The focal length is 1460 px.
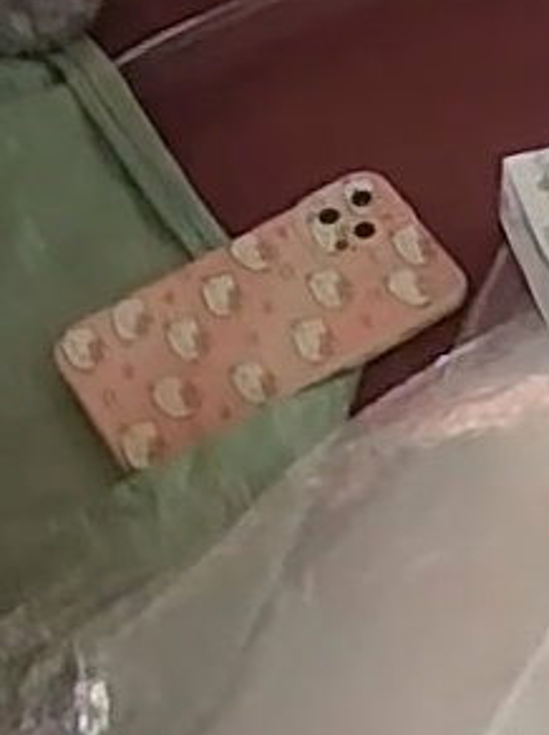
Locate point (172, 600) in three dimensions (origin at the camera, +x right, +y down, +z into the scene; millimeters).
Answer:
(-35, 81, 525)

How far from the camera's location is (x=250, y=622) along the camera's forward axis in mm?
524

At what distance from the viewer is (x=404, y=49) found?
0.657 m

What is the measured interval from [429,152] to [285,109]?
0.230 feet

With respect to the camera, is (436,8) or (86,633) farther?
(436,8)

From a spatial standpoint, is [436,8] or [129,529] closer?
[129,529]

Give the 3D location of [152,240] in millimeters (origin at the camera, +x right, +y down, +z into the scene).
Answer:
(-53, -56, 639)

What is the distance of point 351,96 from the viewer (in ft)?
2.202

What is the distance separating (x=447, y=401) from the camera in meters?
0.558

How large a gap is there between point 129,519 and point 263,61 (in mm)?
240

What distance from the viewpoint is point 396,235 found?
61.8cm

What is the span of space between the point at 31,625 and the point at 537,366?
0.688ft

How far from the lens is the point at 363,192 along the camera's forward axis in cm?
62.6

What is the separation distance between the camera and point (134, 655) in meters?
0.518

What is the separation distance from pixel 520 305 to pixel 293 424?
4.46 inches

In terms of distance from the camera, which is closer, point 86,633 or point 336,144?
point 86,633

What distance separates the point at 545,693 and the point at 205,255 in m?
0.241

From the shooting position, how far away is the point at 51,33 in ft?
2.256

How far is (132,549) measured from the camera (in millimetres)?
534

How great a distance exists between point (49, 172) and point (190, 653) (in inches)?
9.22

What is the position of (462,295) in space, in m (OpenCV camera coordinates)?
(0.078, -0.030, 0.603)
